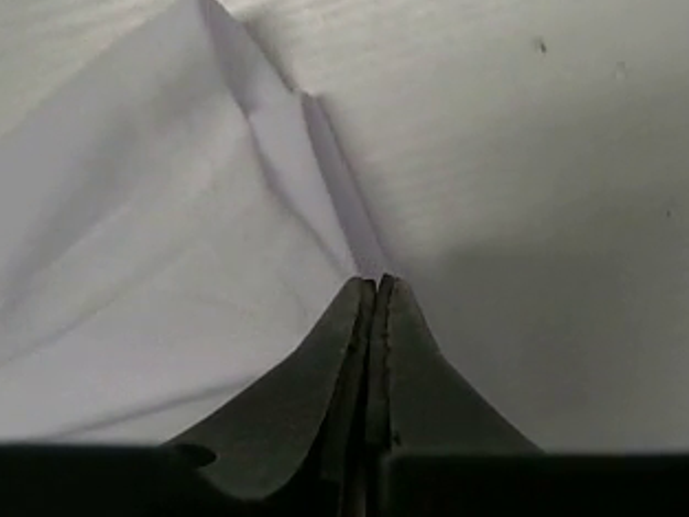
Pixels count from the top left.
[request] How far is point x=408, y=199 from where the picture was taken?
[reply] roughly 0.18 m
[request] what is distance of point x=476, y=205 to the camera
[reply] roughly 0.18 m
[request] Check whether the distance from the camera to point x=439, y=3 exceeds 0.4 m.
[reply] no
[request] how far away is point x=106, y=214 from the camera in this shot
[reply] roughly 0.19 m
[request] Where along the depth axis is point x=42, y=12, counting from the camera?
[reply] roughly 0.18 m
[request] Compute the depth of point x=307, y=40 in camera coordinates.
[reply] roughly 0.18 m
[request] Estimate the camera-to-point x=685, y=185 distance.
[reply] roughly 0.17 m
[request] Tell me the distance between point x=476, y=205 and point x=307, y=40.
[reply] roughly 0.05 m
